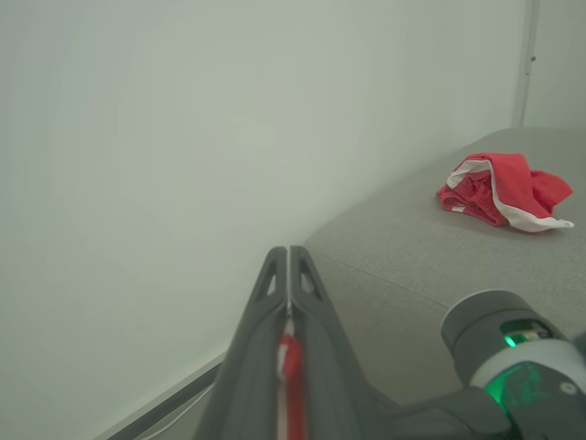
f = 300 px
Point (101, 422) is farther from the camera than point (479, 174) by 0.101 meters.
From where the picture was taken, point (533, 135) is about 0.842 meters away.
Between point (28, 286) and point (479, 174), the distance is 0.712 meters.
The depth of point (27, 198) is 0.396 meters.
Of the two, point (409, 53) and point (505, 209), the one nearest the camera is point (505, 209).
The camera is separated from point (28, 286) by 0.430 meters.
